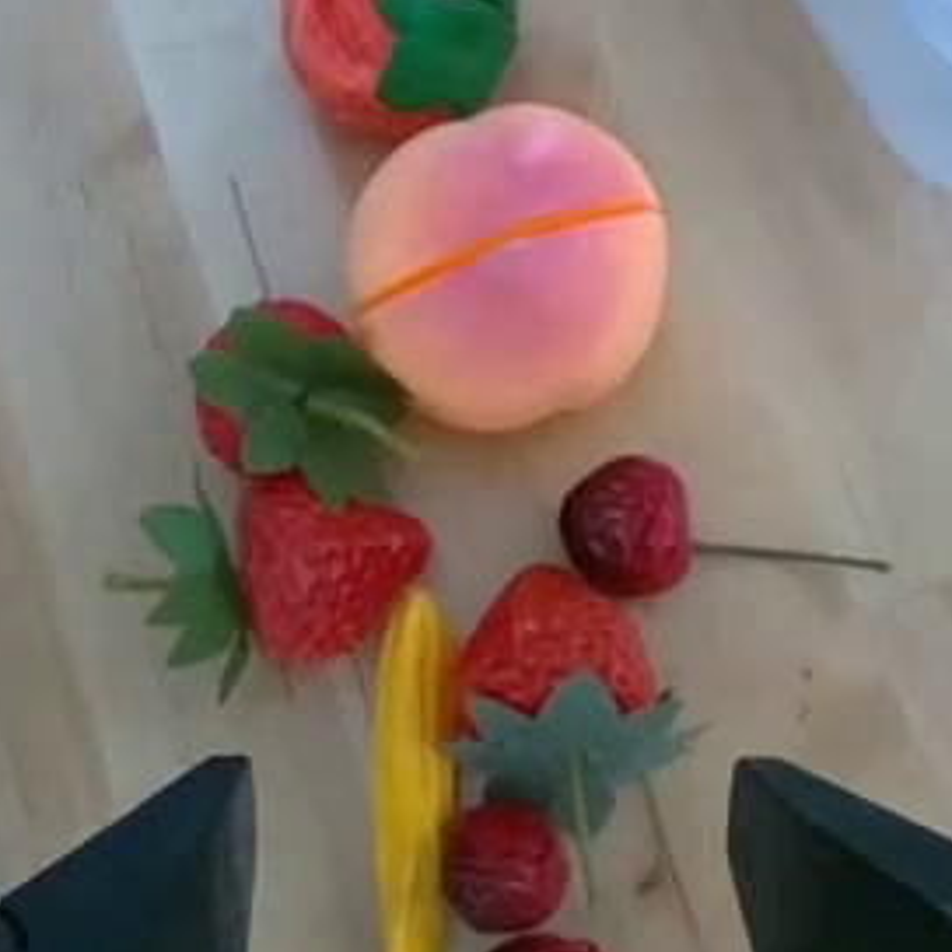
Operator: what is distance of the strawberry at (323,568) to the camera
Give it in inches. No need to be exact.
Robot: 7 inches
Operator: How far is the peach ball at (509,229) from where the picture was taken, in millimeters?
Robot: 171 millimeters
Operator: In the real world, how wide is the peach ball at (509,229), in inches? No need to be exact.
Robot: 2 inches
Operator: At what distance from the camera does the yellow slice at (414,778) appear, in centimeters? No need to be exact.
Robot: 19 centimeters
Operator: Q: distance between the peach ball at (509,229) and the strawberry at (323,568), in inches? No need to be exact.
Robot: 2 inches
